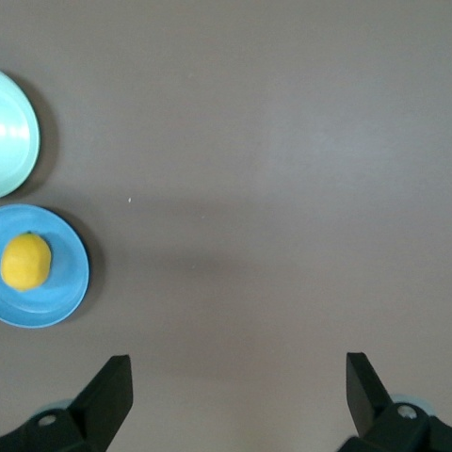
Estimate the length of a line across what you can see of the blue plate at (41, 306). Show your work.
Actual size ≈ 19.5 cm
Edge pixels: (26, 204), (26, 327)
Apparent size = 327 − 204 = 123 px
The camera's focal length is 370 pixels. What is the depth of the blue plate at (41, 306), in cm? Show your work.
Depth = focal length × actual size / apparent size = 370 × 19.5 / 123 = 58.7 cm
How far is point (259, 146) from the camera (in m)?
0.551
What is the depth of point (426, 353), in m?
0.600
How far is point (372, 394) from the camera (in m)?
0.116
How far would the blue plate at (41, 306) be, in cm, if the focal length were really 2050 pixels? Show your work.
Depth = focal length × actual size / apparent size = 2050 × 19.5 / 123 = 325.0 cm
